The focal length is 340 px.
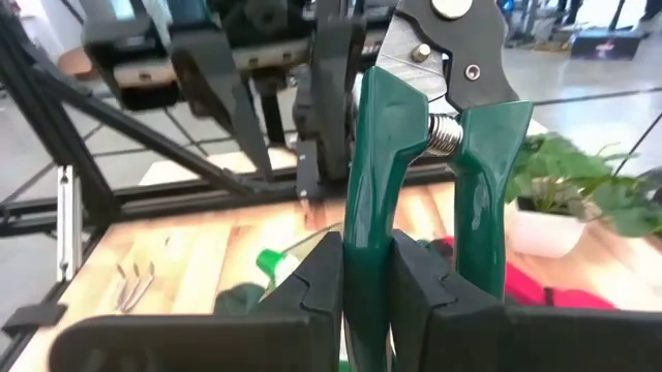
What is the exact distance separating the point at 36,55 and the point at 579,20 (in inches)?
197.89

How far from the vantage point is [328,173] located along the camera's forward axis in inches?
19.83

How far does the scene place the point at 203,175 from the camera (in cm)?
48.0

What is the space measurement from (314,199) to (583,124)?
102.49 inches

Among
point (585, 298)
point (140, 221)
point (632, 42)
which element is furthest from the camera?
point (632, 42)

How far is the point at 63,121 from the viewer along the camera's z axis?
42.1 centimetres

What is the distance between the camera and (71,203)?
0.448 m

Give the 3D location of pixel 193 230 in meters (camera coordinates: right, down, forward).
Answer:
(-0.193, 0.061, 0.479)

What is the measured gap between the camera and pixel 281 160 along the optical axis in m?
0.603

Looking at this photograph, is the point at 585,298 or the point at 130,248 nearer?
the point at 585,298

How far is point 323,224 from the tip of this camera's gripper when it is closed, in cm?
35.8

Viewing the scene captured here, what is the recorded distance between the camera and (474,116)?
9.9cm

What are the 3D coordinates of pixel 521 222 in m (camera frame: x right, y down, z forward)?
(0.209, 0.038, 0.361)

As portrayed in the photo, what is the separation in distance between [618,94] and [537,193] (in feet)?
10.501

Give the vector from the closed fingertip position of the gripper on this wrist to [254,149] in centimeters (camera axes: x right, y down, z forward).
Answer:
(-4.8, -3.8, 6.2)

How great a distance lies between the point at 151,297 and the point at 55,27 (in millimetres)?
4907

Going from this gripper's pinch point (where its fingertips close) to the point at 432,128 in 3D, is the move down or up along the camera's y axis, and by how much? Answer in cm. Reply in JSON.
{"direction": "up", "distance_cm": 3.6}

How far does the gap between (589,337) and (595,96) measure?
3.466 meters

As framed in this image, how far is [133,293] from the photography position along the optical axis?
0.396m

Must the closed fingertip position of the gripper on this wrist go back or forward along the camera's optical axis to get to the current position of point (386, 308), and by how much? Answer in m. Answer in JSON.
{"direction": "back", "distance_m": 0.019}

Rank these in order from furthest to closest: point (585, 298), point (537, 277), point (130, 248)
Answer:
point (130, 248) → point (537, 277) → point (585, 298)

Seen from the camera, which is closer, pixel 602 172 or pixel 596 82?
pixel 602 172

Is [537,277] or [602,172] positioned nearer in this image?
[602,172]

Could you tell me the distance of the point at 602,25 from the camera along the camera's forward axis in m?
3.539

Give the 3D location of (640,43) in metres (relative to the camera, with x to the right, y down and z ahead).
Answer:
(3.227, -1.491, 3.443)

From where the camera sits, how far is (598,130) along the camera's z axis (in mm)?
2235

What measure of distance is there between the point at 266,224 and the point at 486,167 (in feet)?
1.330
